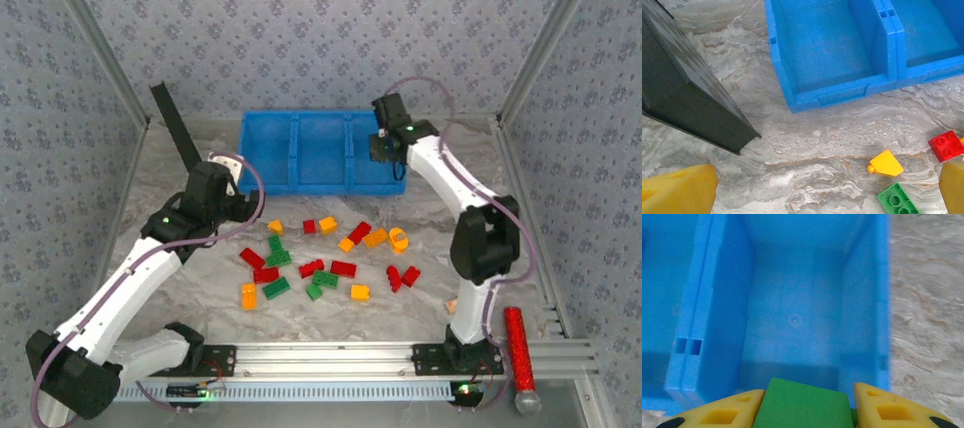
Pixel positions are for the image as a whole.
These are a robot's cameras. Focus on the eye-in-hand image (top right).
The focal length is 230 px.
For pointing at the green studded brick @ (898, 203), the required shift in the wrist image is down.
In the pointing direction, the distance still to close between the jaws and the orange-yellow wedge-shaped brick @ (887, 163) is 0.147 m.
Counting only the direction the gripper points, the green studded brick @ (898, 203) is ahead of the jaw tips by 0.119 m.
